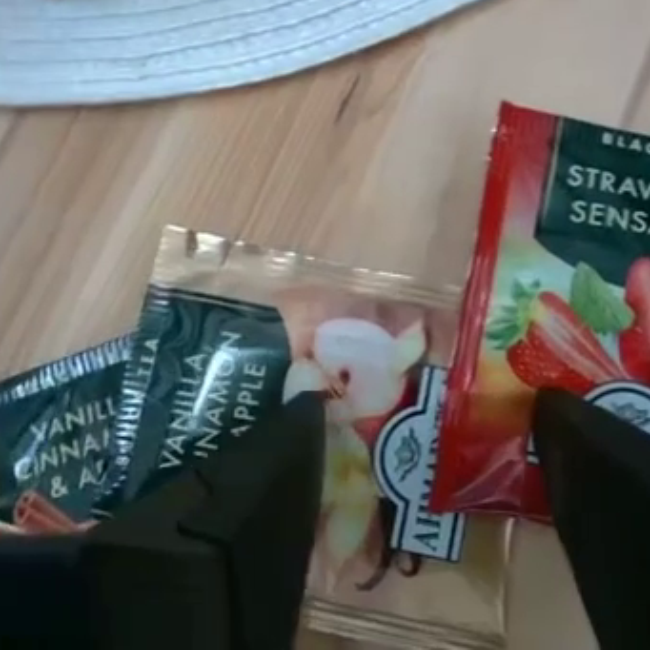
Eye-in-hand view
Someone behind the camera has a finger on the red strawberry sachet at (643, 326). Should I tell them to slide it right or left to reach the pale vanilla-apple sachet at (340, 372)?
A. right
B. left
B.
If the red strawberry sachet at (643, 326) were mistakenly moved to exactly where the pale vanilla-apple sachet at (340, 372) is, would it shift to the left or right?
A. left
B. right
A.
